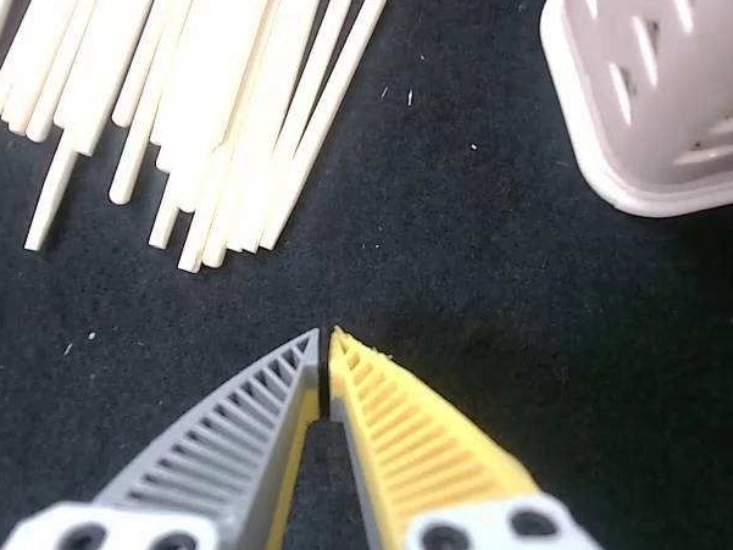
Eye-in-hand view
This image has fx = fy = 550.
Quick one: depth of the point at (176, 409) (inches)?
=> 5.9 inches
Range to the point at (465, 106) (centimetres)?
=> 15.3 centimetres
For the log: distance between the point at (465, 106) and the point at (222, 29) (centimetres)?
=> 7.5 centimetres
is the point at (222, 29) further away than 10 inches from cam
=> No
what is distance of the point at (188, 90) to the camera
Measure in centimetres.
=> 16.2 centimetres
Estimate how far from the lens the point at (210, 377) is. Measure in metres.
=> 0.150 metres
